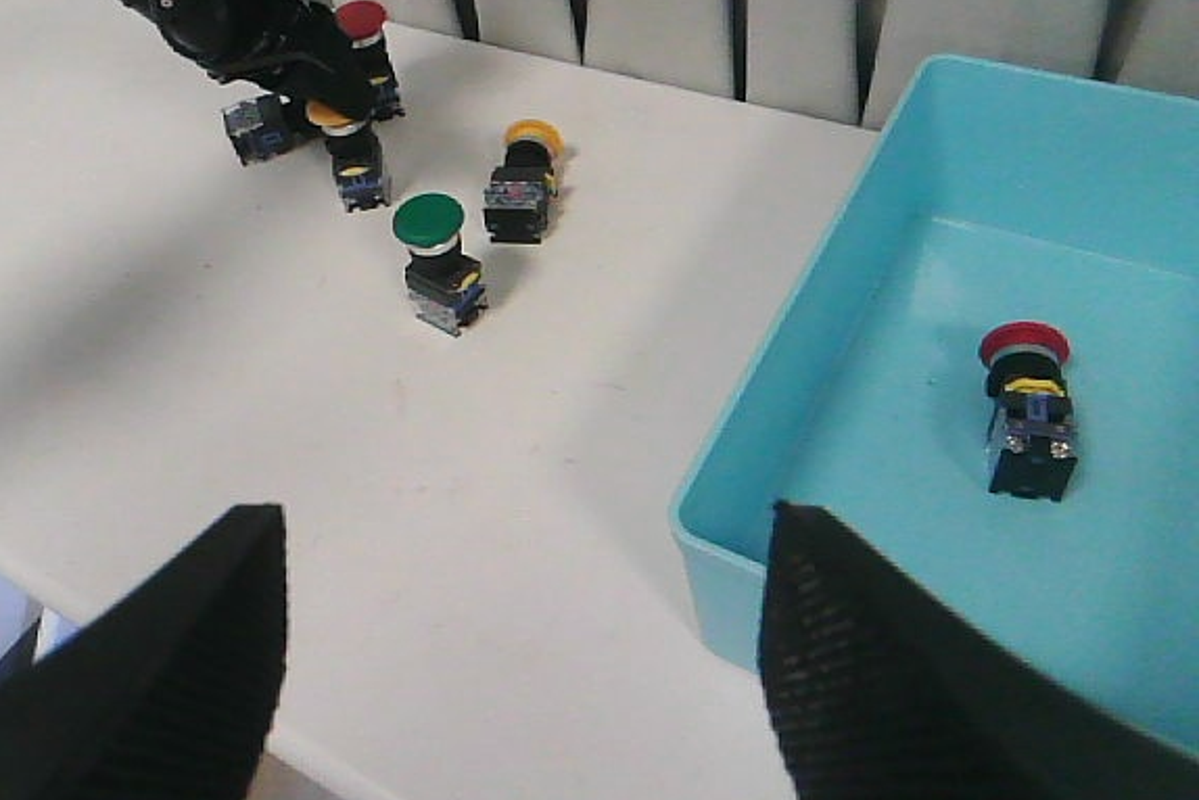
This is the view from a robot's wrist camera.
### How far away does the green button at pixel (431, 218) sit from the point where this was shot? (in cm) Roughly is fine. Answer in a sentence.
In camera coordinates, the green button at pixel (431, 218) has a depth of 54 centimetres.

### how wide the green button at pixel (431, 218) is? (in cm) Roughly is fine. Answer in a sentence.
Edge to edge, the green button at pixel (431, 218) spans 4 centimetres.

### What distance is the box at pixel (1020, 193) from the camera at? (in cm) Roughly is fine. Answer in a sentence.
In this image, the depth of the box at pixel (1020, 193) is roughly 55 centimetres.

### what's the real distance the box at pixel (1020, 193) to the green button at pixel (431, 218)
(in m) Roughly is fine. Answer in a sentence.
Measured in 3D, the distance from the box at pixel (1020, 193) to the green button at pixel (431, 218) is 0.31 metres.

